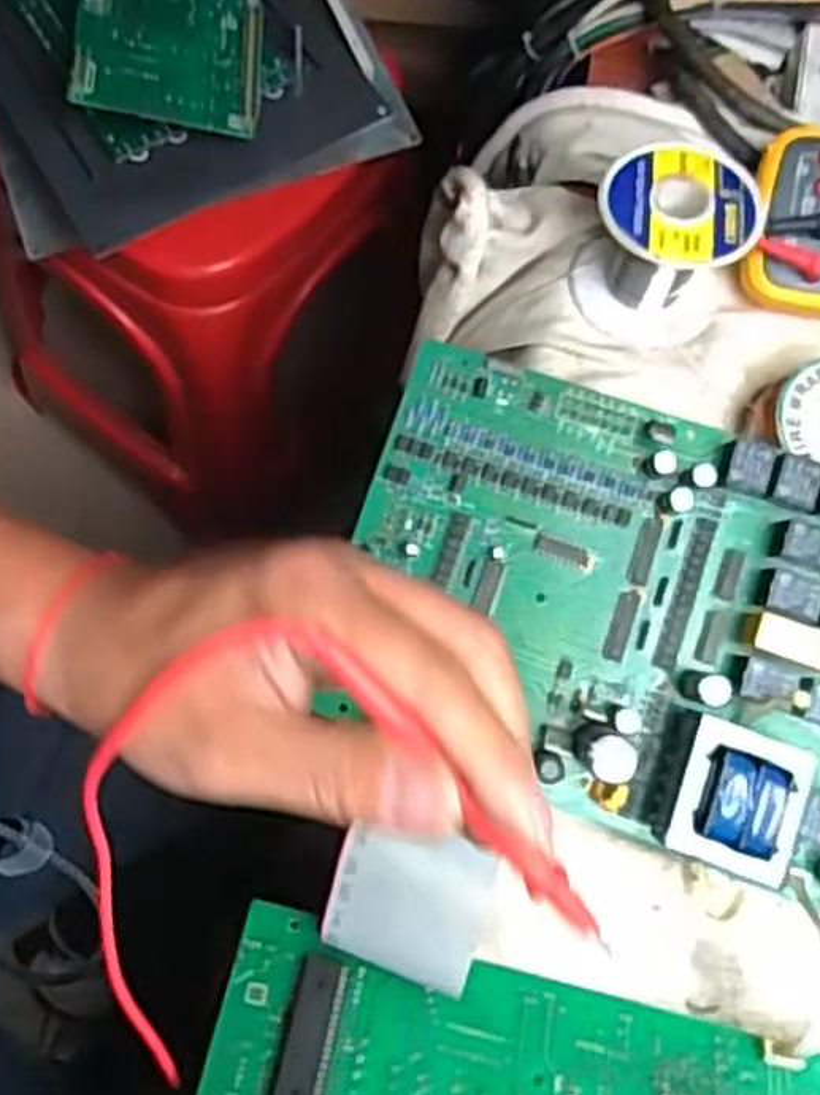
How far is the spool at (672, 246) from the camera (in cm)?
44.0
